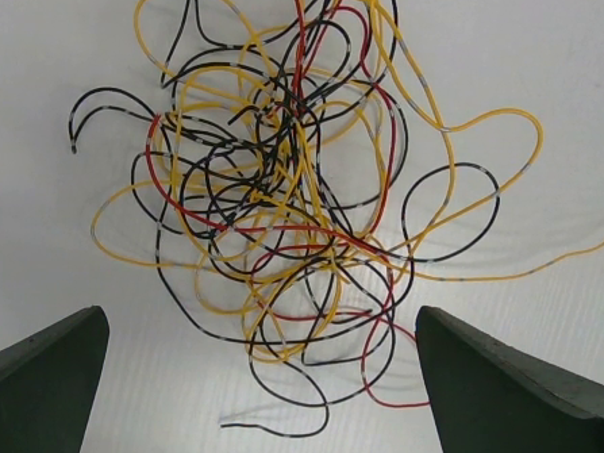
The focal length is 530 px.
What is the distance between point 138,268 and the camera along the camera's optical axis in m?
0.245

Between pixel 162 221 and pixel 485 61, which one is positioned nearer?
pixel 162 221

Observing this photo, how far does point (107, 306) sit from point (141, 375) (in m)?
0.037

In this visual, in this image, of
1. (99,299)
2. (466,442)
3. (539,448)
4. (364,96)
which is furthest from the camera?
(364,96)

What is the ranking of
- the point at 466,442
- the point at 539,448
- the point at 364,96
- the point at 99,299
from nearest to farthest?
the point at 539,448, the point at 466,442, the point at 99,299, the point at 364,96

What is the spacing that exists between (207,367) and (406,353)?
0.103 metres

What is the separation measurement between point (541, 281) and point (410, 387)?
0.090 meters

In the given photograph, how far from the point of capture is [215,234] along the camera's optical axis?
0.813ft

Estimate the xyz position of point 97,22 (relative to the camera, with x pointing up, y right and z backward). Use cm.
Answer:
(9.2, -9.2, -23.7)

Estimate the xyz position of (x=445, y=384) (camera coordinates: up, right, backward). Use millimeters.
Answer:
(-38, 34, -128)

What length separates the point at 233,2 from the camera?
25.0cm

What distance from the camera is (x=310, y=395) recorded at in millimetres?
266

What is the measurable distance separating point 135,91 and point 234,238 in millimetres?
82

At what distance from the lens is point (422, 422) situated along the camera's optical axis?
280 mm

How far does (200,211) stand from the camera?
235mm

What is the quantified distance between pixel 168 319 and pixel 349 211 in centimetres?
10.3

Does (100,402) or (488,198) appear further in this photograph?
(488,198)

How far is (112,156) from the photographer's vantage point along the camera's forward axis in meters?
0.241

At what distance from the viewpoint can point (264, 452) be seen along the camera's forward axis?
26.2 centimetres

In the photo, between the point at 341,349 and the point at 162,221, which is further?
the point at 341,349

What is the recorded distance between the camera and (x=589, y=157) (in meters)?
0.293

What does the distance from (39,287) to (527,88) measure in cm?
26.1

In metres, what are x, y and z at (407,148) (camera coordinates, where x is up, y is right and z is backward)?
(0.039, 0.052, -0.271)
